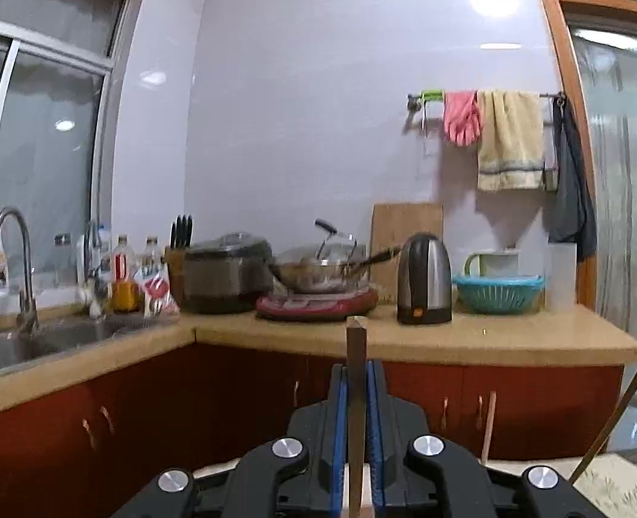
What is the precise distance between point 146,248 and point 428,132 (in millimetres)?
1132

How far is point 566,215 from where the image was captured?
3.220ft

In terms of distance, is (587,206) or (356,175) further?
(356,175)

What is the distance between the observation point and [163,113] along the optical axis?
1575 millimetres

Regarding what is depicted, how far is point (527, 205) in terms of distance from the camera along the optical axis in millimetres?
1133

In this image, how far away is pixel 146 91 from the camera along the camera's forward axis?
1.458 metres

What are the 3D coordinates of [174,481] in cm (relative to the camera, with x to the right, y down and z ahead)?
(-3.1, 4.5, 6.1)

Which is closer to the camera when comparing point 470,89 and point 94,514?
point 94,514

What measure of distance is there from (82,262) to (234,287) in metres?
0.627

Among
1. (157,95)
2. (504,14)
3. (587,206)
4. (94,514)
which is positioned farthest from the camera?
(157,95)

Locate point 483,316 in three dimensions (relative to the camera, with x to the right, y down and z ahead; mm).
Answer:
(465, 161, 958)

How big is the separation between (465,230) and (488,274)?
0.252 meters

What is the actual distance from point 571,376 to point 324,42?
5.037 feet

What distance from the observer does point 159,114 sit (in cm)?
154.4

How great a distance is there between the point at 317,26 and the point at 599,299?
1.733 meters

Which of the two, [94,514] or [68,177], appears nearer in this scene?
[94,514]

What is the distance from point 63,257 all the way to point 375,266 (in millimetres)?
1211

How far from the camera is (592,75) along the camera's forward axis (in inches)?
46.57

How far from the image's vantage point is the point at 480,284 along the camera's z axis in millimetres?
949

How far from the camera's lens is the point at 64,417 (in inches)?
22.67

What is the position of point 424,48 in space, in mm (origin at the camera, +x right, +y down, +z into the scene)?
(399, -846, 1251)

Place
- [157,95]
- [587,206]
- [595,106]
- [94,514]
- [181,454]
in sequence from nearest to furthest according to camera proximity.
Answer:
[94,514]
[181,454]
[587,206]
[595,106]
[157,95]

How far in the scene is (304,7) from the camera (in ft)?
4.788
